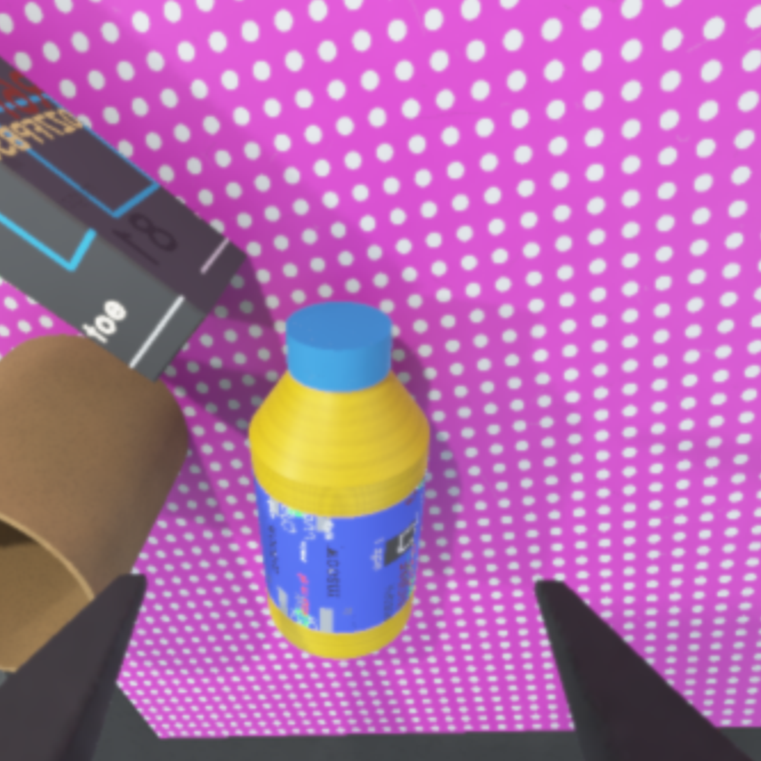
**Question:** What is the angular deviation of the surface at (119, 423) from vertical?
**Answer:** 1°

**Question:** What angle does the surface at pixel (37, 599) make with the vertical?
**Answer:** 1°

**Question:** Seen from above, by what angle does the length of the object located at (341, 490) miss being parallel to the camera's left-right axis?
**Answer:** 88°

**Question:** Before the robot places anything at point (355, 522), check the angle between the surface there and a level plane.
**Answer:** 16°

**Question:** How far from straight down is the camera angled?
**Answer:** 32°

